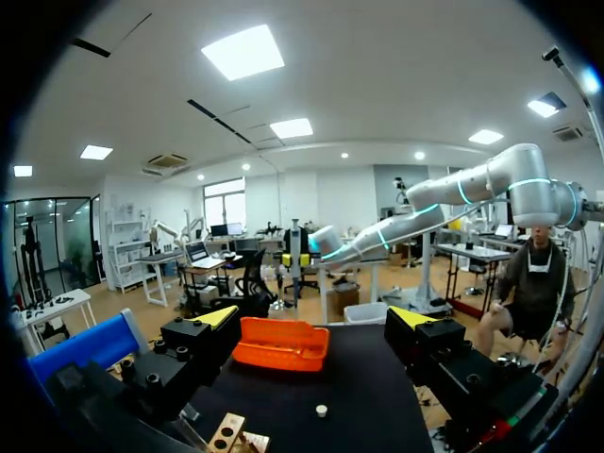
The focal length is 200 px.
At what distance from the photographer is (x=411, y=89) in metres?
1.689

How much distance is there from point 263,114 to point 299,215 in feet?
10.450

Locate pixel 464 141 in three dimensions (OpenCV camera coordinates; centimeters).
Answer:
(314.9, -196.4, 288.9)

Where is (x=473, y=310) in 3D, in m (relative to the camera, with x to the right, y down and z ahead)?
(1.828, 0.838, 1.611)

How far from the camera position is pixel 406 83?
5.234 ft

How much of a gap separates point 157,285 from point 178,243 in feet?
6.575

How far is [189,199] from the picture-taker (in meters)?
5.421

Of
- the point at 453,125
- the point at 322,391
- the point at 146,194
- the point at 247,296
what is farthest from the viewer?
the point at 146,194

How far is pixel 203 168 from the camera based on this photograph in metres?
3.935

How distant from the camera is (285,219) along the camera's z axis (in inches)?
210.06

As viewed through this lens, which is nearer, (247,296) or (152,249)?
(247,296)

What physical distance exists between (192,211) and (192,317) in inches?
176.88

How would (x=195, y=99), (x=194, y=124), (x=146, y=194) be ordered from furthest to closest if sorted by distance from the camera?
(x=146, y=194) > (x=194, y=124) > (x=195, y=99)

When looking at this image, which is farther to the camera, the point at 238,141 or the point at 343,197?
the point at 343,197

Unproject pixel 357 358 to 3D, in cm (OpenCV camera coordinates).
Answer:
(13.2, 35.6, 49.8)

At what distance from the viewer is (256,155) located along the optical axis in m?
3.732

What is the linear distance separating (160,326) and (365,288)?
3071 millimetres

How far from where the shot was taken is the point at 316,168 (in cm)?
522.4

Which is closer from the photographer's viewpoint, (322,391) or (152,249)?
(322,391)

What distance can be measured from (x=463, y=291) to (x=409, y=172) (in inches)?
147.12

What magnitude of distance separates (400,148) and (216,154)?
387.5 cm

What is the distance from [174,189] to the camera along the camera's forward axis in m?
4.698

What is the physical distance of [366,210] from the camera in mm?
5185
